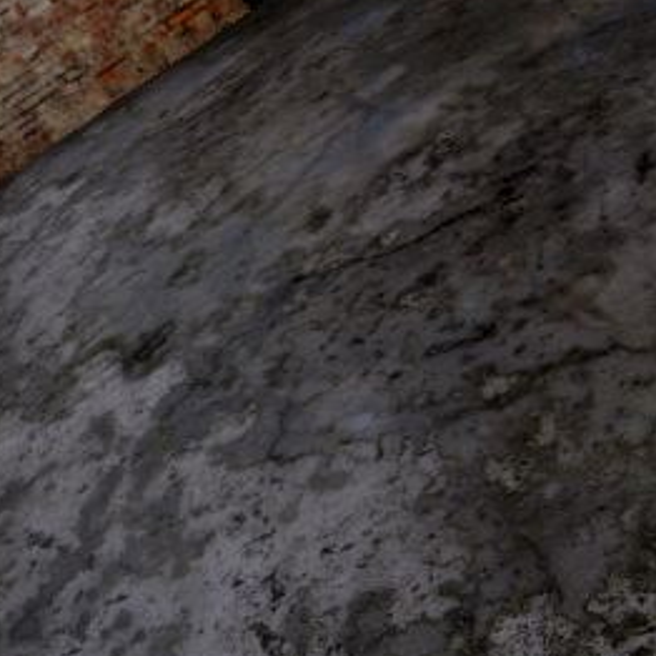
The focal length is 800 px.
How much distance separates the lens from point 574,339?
224 centimetres

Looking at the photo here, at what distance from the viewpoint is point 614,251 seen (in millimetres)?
2447

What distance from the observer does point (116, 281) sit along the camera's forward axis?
16.4ft

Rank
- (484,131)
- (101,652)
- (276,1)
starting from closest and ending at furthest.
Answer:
(101,652) < (484,131) < (276,1)

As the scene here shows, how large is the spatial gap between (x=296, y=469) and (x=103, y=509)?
87 centimetres

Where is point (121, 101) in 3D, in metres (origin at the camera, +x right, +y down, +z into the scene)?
(-2.18, -2.52, 9.92)

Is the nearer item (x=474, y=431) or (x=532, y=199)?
(x=474, y=431)

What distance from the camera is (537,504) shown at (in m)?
1.86

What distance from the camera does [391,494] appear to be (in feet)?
7.24

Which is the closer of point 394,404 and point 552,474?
point 552,474

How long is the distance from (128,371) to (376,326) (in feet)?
4.66

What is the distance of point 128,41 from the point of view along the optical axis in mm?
9938

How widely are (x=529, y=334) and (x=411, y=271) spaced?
0.81 m

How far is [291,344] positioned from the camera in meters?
3.21

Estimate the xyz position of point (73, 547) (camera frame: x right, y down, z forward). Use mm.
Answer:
(-833, 762, 2976)

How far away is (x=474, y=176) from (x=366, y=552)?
6.23 feet

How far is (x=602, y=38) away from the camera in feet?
12.5

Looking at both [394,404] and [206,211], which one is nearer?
[394,404]

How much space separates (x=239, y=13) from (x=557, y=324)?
8.80 m

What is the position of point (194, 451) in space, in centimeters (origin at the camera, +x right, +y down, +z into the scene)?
(-44, 45, 300)

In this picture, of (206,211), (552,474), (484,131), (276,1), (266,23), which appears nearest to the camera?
(552,474)

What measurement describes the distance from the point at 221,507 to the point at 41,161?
774cm

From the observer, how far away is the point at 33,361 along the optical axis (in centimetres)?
469
